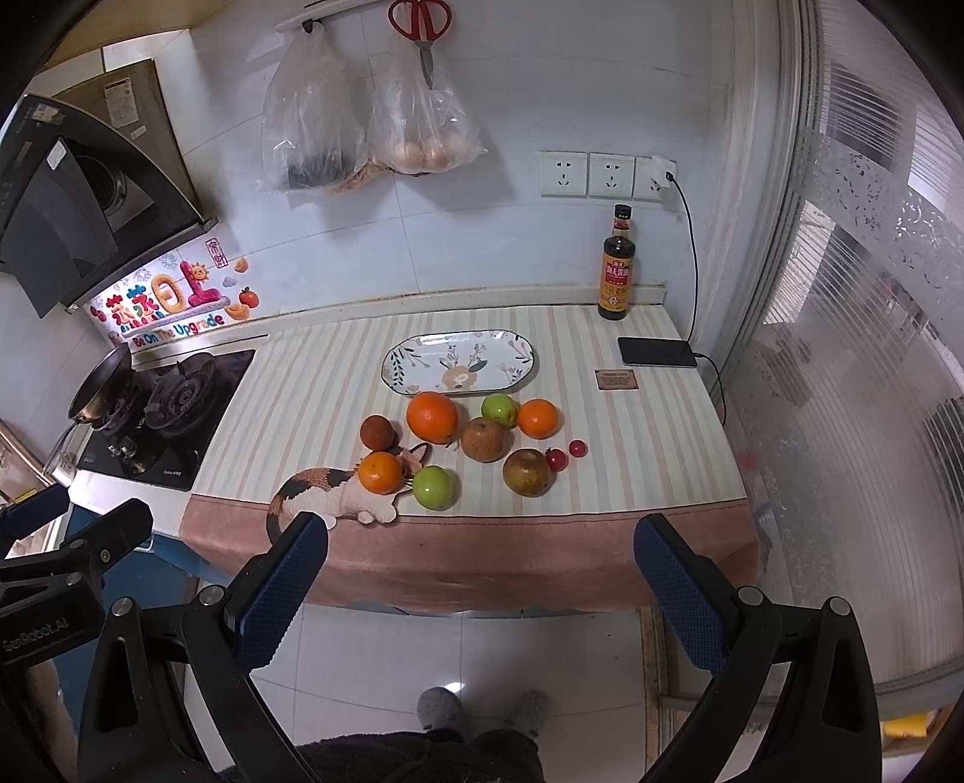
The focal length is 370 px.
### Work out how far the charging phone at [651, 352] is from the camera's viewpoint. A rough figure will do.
66 cm.

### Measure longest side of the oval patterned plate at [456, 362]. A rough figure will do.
28 cm.

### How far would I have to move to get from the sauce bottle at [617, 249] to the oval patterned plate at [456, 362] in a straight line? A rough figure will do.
37 cm.

